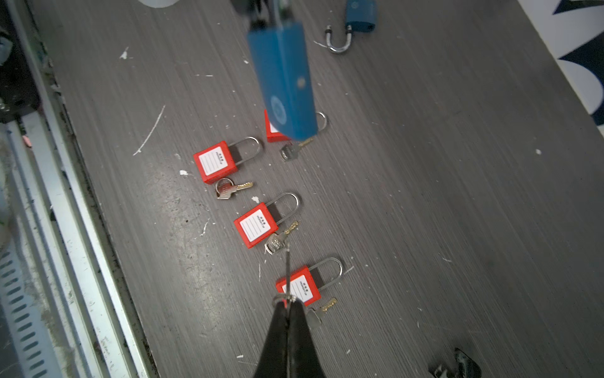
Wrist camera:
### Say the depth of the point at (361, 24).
31.8 centimetres

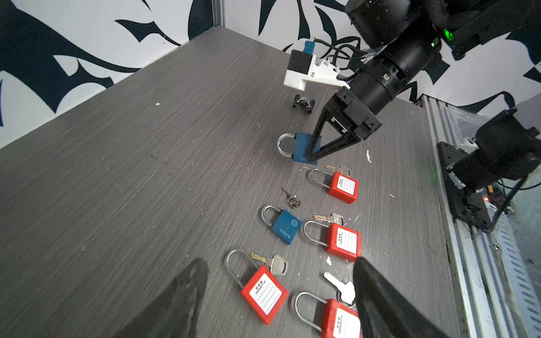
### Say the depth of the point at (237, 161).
34.9 centimetres

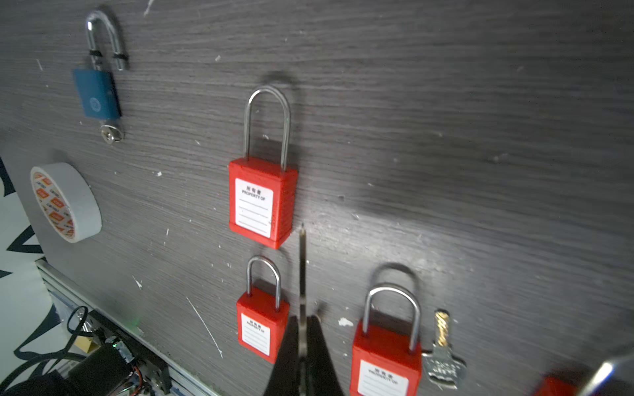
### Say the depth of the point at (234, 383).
26.2 centimetres

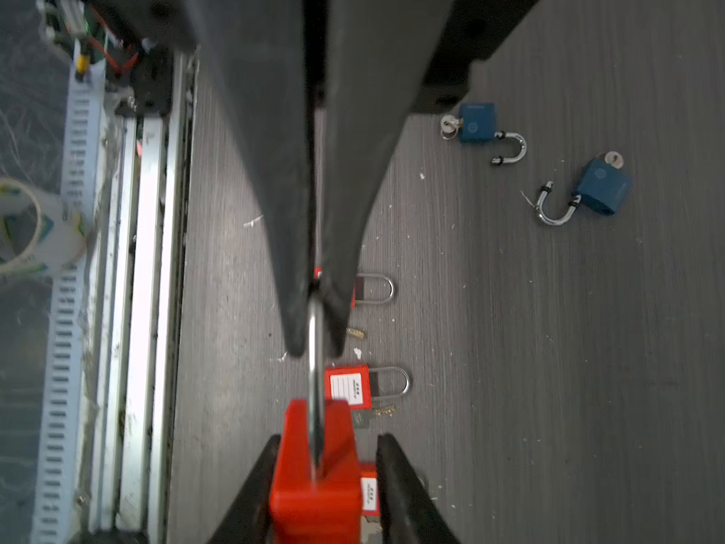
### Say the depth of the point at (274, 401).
31.3 centimetres

